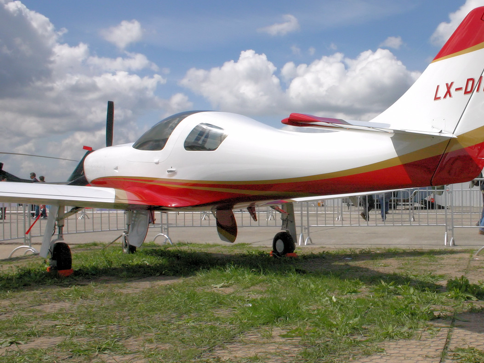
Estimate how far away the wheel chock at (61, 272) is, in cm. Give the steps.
Opposite edges: (46, 269), (73, 272)
Physical span: about 38.9 cm
Span in the image = sqrt((73 - 46)^2 + (272 - 269)^2) = 27 px
Focal length: about 440 px
Distance = focal length * physical span / span in the image = 440 * 38.9 / 27 = 633.9 cm
